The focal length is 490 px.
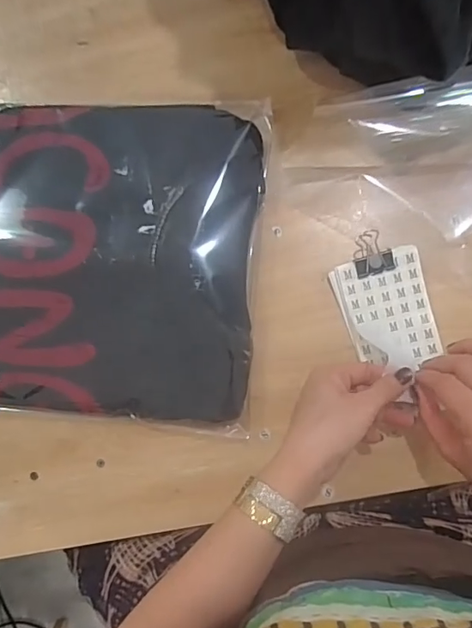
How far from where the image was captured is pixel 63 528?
0.44 meters

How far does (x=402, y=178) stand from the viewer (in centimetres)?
45.0

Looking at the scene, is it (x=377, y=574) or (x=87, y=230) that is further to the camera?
(x=87, y=230)

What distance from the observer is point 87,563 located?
0.45 metres

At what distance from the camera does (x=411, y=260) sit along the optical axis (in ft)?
1.39

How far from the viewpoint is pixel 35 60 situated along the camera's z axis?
0.50m

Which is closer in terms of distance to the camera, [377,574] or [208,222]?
[377,574]

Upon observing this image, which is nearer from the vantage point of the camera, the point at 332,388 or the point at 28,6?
the point at 332,388

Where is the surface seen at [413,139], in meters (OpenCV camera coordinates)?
(0.155, -0.150, 0.448)

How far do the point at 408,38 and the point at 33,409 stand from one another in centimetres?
42.8

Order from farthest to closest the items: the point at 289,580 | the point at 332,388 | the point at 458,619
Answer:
1. the point at 332,388
2. the point at 289,580
3. the point at 458,619

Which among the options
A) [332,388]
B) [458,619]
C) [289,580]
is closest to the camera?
[458,619]

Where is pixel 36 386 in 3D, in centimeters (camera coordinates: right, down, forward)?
(-18.5, 7.0, 44.8)

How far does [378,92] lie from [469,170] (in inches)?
4.11

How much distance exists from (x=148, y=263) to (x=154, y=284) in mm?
19

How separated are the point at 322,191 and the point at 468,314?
0.17 metres

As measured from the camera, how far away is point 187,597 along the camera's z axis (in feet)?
0.98

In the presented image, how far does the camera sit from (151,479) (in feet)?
1.42

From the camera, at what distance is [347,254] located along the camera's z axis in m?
0.45

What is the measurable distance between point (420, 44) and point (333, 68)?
11.1 cm

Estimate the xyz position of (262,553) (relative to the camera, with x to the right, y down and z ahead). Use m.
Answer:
(0.018, 0.165, 0.317)

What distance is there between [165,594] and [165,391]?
0.569ft

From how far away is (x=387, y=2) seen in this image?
36.4 cm
